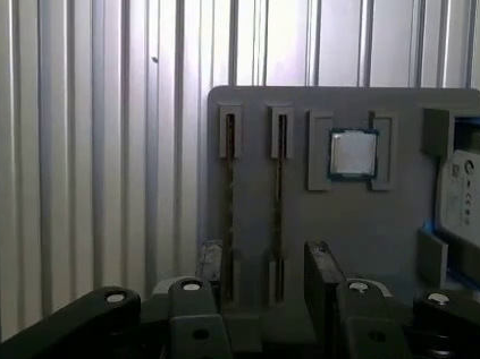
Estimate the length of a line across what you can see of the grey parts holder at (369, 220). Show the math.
Actual size ≈ 17.0 cm
Edge pixels: (208, 208), (434, 211)
Apparent size = √((434 - 208)² + (211 - 208)²) = 226 px
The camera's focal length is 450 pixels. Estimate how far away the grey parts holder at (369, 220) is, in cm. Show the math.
Distance = focal length × actual size / apparent size = 450 × 17.0 / 226 = 33.8 cm
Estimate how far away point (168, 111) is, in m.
0.334
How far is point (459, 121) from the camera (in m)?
0.303
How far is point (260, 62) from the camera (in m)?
0.332
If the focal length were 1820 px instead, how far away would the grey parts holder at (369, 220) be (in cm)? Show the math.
Distance = focal length × actual size / apparent size = 1820 × 17.0 / 226 = 136.9 cm
